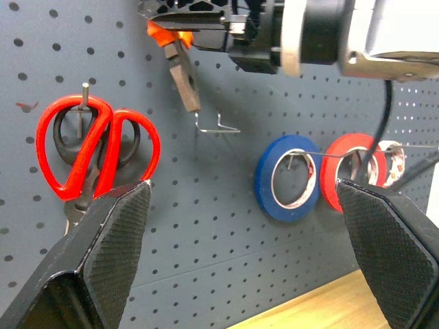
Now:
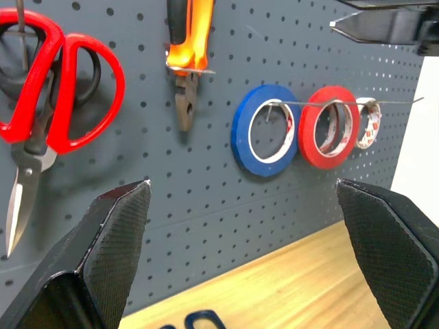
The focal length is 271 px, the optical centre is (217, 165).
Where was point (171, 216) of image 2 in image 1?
[198, 261]
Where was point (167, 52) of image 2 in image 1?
[197, 114]
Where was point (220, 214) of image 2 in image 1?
[244, 258]
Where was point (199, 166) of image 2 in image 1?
[225, 214]
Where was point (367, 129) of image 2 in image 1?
[391, 171]
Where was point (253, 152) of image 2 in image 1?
[276, 199]
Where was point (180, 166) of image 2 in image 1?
[207, 213]
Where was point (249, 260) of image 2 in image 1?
[274, 305]
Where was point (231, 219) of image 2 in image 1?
[255, 264]
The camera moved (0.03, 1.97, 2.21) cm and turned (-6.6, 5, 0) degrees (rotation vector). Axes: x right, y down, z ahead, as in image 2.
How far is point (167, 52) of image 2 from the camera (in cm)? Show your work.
Match in image 1: (197, 114)
Lens distortion: small
With the camera's turn undone = (197, 114) rotated by (6.6, -5, 0) degrees = (172, 80)
Parallax in y = 80 − 52 = 28 px
Pixels from centre = 80 − 165 = -85 px
Depth = (focal length × move down − pixels from centre × move ahead) ÷ parallax = (271 × 1.97 − (-85) × 2.21) ÷ 28 = (533.87 − (-187.85)) ÷ 28 = 721.72 ÷ 28 = 25.8 cm
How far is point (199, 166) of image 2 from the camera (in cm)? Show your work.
Match in image 1: (225, 214)
Lens distortion: small
With the camera's turn undone = (225, 214) rotated by (6.6, -5, 0) degrees = (201, 182)
Parallax in y = 182 − 166 = 16 px
Pixels from centre = 182 − 165 = 17 px
Depth = (focal length × move down − pixels from centre × move ahead) ÷ parallax = (271 × 1.97 − 17 × 2.21) ÷ 16 = (533.87 − 37.57) ÷ 16 = 496.3 ÷ 16 = 31.0 cm
